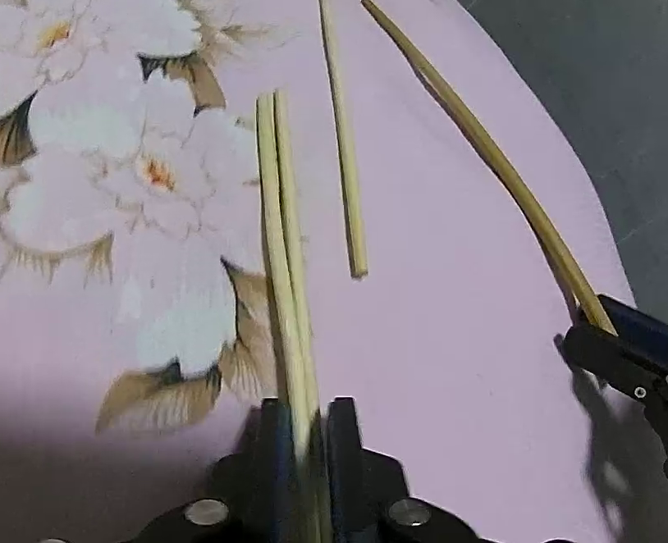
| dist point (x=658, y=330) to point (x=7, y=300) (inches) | 9 |
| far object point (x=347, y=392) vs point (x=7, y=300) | point (x=347, y=392) |
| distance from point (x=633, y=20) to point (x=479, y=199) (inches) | 30 |
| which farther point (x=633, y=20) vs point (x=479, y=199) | point (x=633, y=20) |
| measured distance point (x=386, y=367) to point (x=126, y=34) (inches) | 6 |
